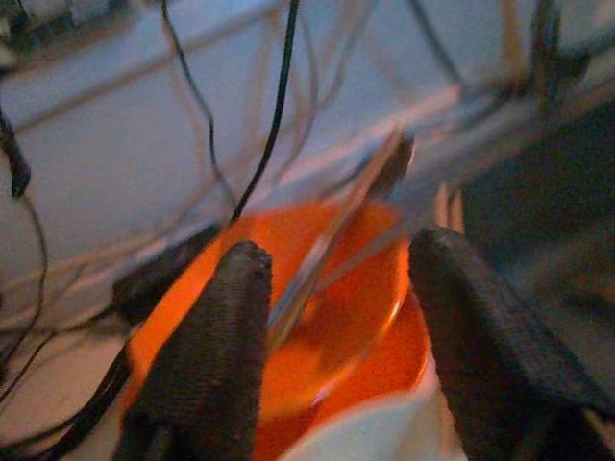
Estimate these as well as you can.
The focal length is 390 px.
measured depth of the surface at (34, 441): 30 cm
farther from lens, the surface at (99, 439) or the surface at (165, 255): The surface at (165, 255)
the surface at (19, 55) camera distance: 28 cm
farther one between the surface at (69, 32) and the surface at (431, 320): The surface at (69, 32)
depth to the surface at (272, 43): 37 cm
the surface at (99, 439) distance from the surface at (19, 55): 30 cm
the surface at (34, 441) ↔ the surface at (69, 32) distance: 31 cm
